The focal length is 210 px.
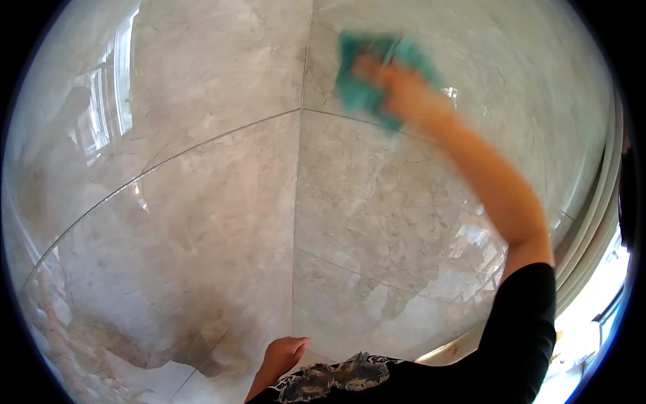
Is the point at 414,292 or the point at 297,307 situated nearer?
the point at 414,292

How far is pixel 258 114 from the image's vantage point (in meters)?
0.28

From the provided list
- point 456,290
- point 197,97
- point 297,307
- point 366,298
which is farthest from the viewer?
point 297,307

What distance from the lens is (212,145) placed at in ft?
0.72

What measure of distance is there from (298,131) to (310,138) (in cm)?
3.0

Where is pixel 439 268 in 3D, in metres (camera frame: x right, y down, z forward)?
(0.294, 0.169, 0.422)

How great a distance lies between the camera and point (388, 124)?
0.32m

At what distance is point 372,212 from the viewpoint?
43.3 centimetres

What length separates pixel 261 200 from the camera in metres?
0.37

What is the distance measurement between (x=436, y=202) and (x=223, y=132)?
38.1cm

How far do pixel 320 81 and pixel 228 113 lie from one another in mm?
198

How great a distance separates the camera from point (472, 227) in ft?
1.10

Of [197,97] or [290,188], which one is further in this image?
[290,188]

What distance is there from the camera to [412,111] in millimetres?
268

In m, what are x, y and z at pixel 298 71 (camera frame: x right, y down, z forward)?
(-0.037, -0.233, 0.322)

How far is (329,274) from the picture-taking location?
0.61 metres

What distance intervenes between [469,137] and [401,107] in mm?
115

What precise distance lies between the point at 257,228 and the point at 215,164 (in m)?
0.17

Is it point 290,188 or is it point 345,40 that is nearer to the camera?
point 345,40

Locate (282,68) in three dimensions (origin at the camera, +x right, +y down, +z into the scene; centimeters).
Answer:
(-5.8, -21.1, 27.9)

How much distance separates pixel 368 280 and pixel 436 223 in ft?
0.88

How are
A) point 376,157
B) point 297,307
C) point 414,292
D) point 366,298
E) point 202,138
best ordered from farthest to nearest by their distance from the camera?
point 297,307, point 366,298, point 414,292, point 376,157, point 202,138

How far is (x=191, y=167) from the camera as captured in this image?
0.20 metres
